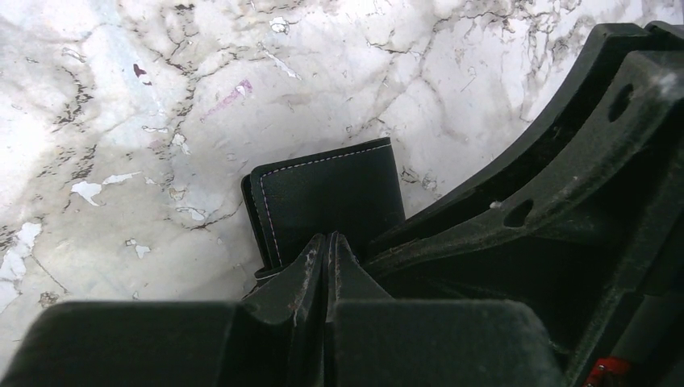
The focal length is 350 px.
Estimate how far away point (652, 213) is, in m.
0.071
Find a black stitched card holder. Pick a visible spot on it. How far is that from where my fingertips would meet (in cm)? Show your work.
Where the fingertips would meet: pixel (328, 242), depth ~ 14.9 cm
Black stitched card holder: pixel (323, 193), depth ~ 15.4 cm
Ahead = object depth - fingertip depth = 15.4 - 14.9 = 0.5 cm
Right of the fingertips ~ -0.2 cm
Down from the fingertips ~ -2.1 cm
Distance = sqrt(ahead**2 + right**2 + down**2) = sqrt(0.5**2 + (-0.2)**2 + (-2.1)**2) = 2.2 cm
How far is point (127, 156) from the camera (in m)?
0.126
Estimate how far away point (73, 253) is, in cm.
11.9
